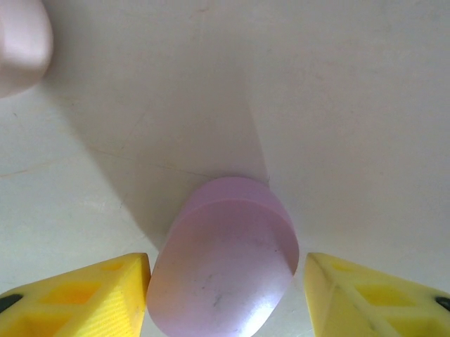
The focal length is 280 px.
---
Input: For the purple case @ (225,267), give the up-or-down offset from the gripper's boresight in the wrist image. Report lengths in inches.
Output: up: 0.4 inches
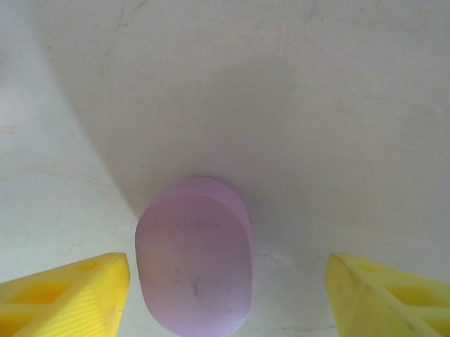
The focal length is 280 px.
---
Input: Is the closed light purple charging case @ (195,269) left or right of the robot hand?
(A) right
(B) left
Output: B
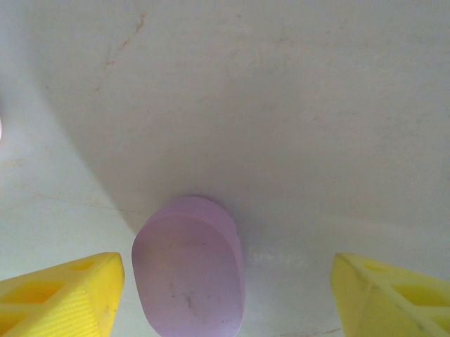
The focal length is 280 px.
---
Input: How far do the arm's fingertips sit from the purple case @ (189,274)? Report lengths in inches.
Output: 0.6 inches
